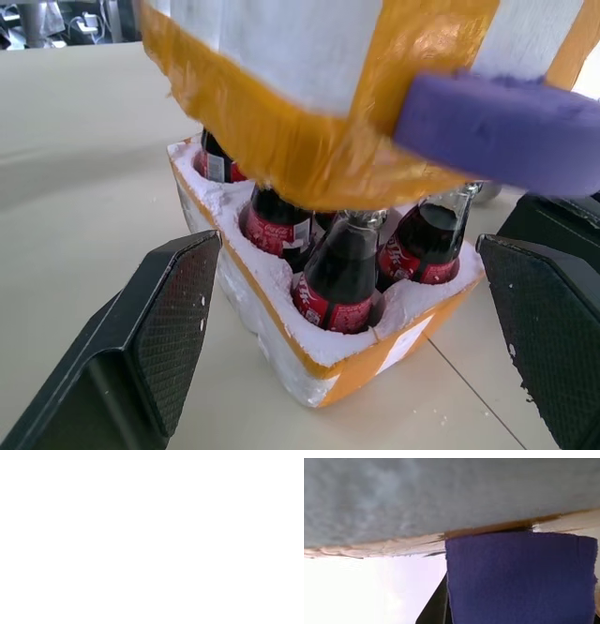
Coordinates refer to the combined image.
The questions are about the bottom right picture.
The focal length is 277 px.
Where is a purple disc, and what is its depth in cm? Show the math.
Location: (520, 613)
Opposite edges: (452, 617), (594, 617)
Size in pixels = 594 − 452 = 142 px
True size ≈ 3.3 cm
Depth = focal length × true size ÷ size in pixels = 277 × 3.3 ÷ 142 = 6.4 cm
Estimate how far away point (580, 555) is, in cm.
6.1
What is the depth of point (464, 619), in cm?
6.1
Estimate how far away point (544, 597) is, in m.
0.061
